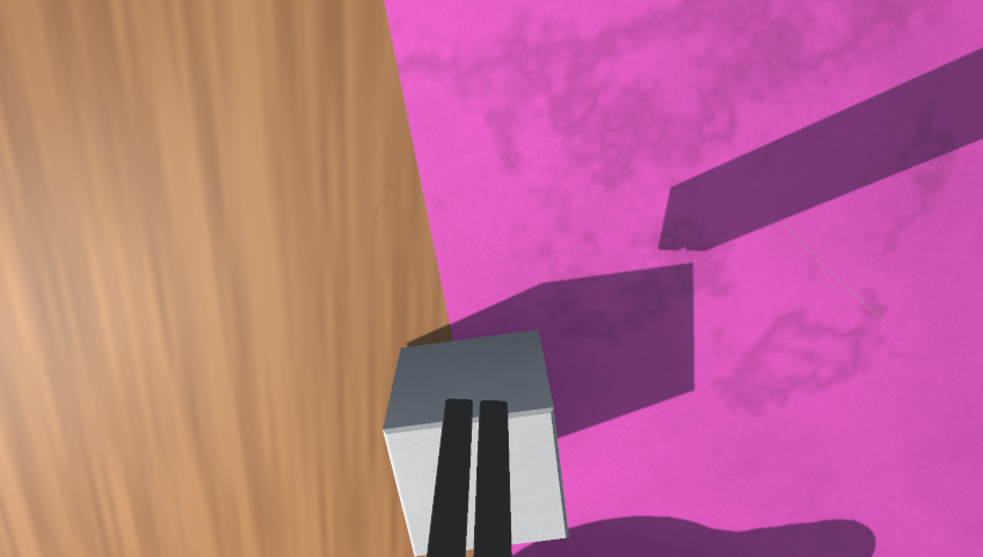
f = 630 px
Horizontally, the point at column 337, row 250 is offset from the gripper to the left.
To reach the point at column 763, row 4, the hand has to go right.
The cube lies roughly 0.9 in from the fingertips.
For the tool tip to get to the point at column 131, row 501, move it 3.3 in left, 2.0 in down and 1.4 in forward.
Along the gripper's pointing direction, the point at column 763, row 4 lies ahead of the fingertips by 1.7 in.
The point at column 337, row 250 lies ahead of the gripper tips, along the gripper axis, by 1.6 in.
